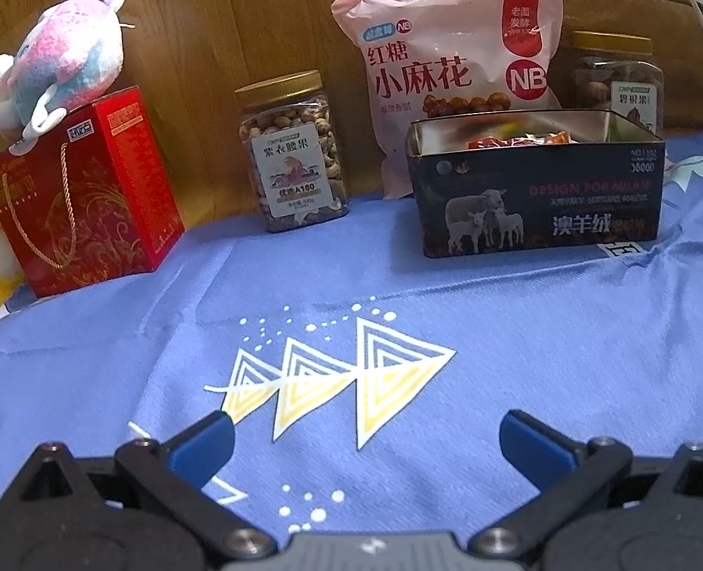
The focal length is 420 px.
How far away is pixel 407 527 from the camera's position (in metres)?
0.152

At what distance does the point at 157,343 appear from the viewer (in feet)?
0.965

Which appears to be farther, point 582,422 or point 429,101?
point 429,101

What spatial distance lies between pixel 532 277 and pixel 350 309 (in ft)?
0.408

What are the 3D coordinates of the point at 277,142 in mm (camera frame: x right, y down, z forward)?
(-72, -139, 390)

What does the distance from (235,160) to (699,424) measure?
20.29 inches

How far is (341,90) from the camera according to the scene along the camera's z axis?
44.7cm

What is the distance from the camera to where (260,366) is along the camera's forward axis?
0.836ft

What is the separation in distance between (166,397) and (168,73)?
0.390 meters

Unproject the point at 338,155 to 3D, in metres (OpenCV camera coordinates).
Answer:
(-0.014, -0.134, 0.424)

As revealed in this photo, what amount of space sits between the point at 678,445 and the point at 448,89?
1.169 ft

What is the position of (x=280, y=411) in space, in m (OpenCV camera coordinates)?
(-0.039, 0.068, 0.222)

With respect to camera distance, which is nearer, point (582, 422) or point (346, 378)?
point (582, 422)

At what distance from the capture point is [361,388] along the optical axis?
0.224 meters

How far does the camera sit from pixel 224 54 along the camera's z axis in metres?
0.422

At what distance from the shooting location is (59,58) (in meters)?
0.288

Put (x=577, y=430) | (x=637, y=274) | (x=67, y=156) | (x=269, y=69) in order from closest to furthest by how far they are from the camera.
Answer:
(x=577, y=430), (x=637, y=274), (x=67, y=156), (x=269, y=69)

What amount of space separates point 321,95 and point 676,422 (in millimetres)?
405

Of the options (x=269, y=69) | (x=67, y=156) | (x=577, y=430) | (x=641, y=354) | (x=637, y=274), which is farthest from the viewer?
(x=269, y=69)

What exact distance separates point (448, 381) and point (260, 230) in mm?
299

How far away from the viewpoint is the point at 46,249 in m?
0.408

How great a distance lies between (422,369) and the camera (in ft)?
0.744

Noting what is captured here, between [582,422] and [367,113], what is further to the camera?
[367,113]
